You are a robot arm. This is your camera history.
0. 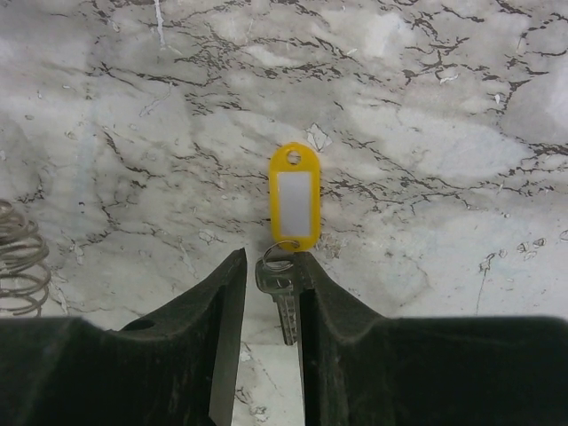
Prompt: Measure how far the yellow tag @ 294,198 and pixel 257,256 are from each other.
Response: 3.4 cm.

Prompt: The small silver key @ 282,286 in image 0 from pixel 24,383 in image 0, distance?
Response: 14.3 cm.

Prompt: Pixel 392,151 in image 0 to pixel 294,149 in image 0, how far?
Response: 4.1 cm.

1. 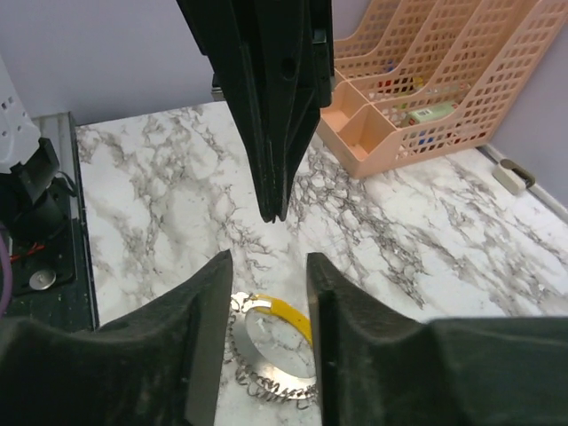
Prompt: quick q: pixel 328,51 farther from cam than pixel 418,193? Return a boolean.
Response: False

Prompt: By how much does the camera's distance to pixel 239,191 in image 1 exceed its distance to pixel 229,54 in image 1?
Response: 40.3 cm.

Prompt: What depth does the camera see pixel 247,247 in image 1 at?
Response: 49.2 cm.

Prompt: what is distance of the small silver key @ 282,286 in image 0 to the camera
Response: 17.0 cm.

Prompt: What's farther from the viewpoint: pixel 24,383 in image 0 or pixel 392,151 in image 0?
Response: Pixel 392,151 in image 0.

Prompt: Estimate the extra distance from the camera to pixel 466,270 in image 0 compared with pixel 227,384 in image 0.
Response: 6.7 cm.

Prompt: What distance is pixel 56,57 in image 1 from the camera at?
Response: 59.4 cm.

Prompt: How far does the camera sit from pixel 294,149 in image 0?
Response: 14.9 cm.

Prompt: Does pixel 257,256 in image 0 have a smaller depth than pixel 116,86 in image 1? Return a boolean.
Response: True

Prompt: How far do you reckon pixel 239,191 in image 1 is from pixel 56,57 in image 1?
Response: 39.8 cm.

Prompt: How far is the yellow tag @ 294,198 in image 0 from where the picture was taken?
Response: 15.7 cm.

